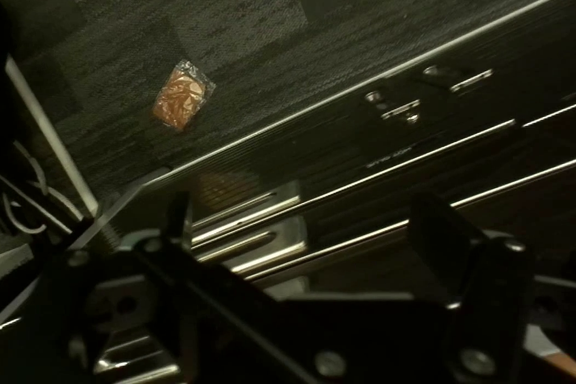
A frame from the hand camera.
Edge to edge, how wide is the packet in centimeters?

12.7 centimeters or so.

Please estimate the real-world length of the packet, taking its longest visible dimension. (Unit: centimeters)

Somewhere around 18.7 centimeters.

